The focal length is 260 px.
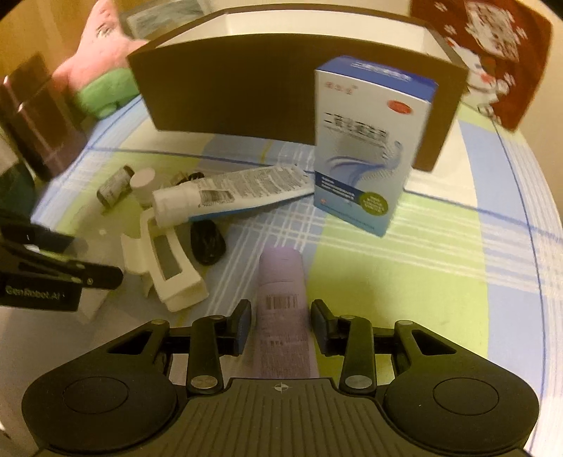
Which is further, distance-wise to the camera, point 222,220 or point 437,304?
point 222,220

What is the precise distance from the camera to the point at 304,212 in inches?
8.43

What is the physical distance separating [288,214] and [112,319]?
0.553 ft

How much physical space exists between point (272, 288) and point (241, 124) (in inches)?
7.81

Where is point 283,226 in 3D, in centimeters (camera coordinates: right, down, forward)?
(0.2, -1.3, 20.8)

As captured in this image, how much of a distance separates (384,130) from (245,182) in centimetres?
11.6

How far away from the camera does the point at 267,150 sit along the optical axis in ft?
0.845

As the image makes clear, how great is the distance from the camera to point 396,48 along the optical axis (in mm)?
139

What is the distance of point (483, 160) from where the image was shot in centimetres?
23.7

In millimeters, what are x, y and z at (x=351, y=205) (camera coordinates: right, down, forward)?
(53, -28, 190)

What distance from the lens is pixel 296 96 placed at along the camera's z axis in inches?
8.22

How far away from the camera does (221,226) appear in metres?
0.213

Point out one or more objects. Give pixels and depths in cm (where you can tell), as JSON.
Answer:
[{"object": "black cable", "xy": [208, 242]}, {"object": "blue-and-white carton", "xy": [366, 148], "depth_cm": 14.4}, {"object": "brown cardboard box", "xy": [281, 88], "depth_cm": 20.5}, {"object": "lilac tube", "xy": [281, 281], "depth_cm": 13.5}, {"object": "red patterned cloth", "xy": [493, 52]}]

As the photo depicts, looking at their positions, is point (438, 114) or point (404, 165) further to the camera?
point (438, 114)

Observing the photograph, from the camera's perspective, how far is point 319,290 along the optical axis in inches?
7.00

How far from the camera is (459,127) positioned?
0.270m

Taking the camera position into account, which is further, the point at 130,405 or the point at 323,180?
the point at 323,180

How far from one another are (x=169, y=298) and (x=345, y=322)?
0.111 metres
